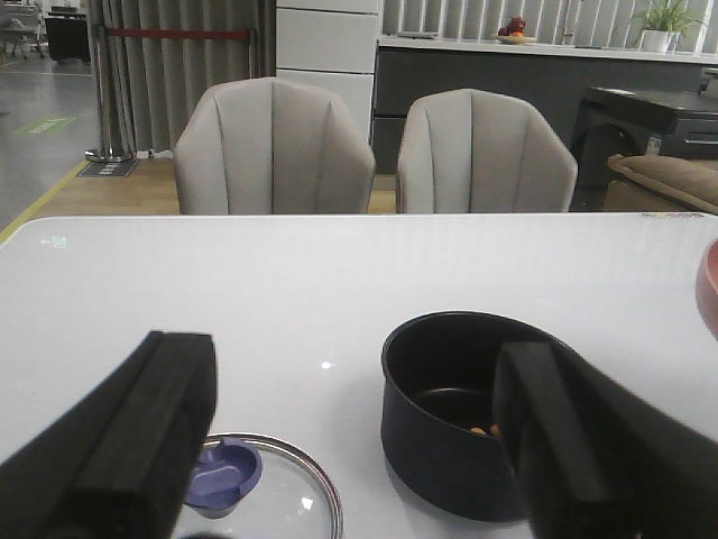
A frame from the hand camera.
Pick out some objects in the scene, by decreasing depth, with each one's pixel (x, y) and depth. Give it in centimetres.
1. brown cushion: [620, 195], 187.4 cm
2. brown cushion: [693, 185], 163.7 cm
3. beige chair: [467, 151], 148.0 cm
4. beige chair: [269, 145], 142.4 cm

